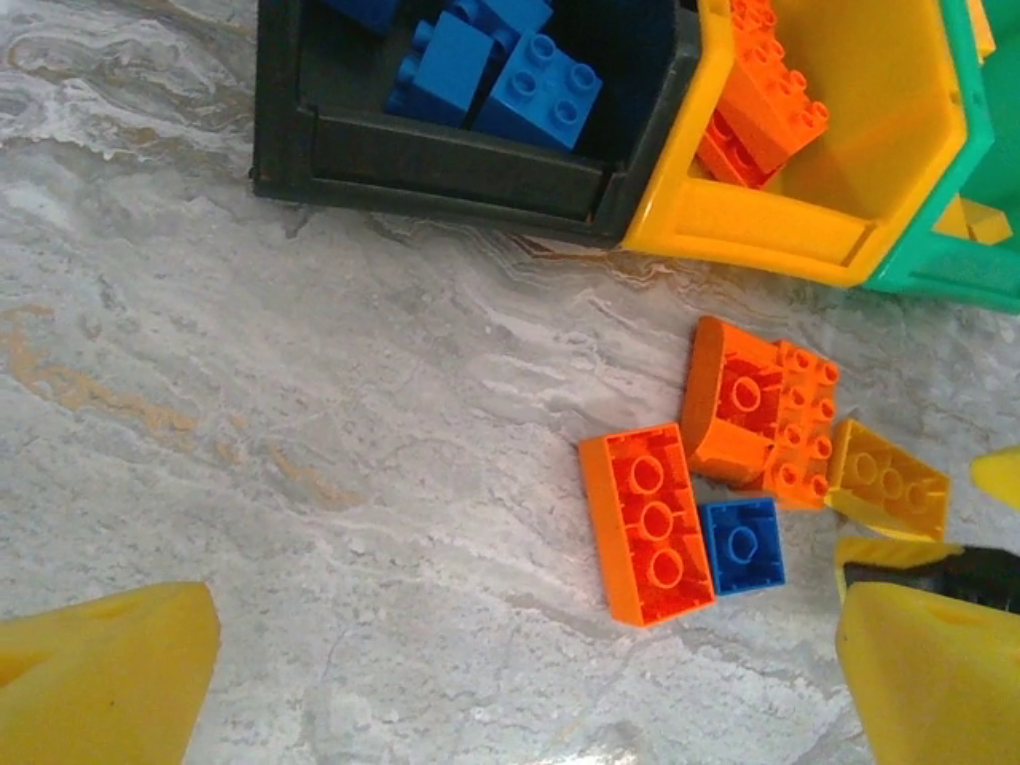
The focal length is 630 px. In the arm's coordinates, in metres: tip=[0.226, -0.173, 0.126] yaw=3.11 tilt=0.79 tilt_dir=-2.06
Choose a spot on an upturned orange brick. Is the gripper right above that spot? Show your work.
Upturned orange brick: pixel (651, 523)
Where the gripper would land: (376, 577)
Error right in the image ~ 0.091 m
Error up in the image ~ 0.017 m
Image right, in the arm's axes = (cos(yaw), sin(yaw)) = (cos(3.11), sin(3.11)) = (-1.000, 0.032)
Image up, in the arm's axes = (-sin(yaw), cos(yaw)) = (-0.032, -1.000)
Move = error right * image right + error up * image up = 0.091 * (-1.000, 0.032) + 0.017 * (-0.032, -1.000) = (-0.092, -0.014) m
New position = tip + move = (0.226, -0.173) + (-0.092, -0.014) = (0.134, -0.187) m
Length of the move = sqrt((-0.092)**2 + (-0.014)**2) = 0.093 m
Lined up (within 0.02 m)? 0.093 >= 0.02, so no
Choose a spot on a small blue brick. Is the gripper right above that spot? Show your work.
Small blue brick: pixel (741, 545)
Where the gripper would land: (376, 577)
Error right in the image ~ 0.129 m
Error up in the image ~ 0.010 m
Image right, in the arm's axes = (cos(yaw), sin(yaw)) = (cos(3.11), sin(3.11)) = (-1.000, 0.032)
Image up, in the arm's axes = (-sin(yaw), cos(yaw)) = (-0.032, -1.000)
Move = error right * image right + error up * image up = 0.129 * (-1.000, 0.032) + 0.010 * (-0.032, -1.000) = (-0.129, -0.006) m
New position = tip + move = (0.226, -0.173) + (-0.129, -0.006) = (0.097, -0.179) m
Length of the move = sqrt((-0.129)**2 + (-0.006)**2) = 0.129 m
Lined up (within 0.02 m)? 0.129 >= 0.02, so no
